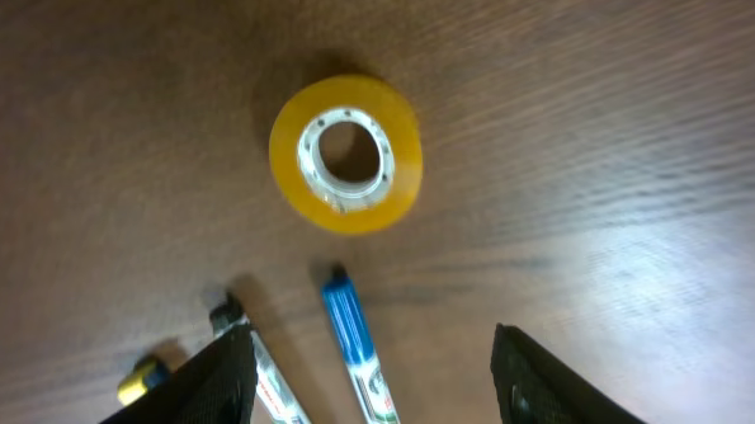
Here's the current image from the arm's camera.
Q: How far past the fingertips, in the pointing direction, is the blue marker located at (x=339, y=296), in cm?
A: 6.7 cm
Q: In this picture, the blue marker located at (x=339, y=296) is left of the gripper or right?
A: Left
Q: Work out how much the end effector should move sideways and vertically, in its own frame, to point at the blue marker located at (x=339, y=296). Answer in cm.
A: Left: 1.6 cm, down: 3.9 cm
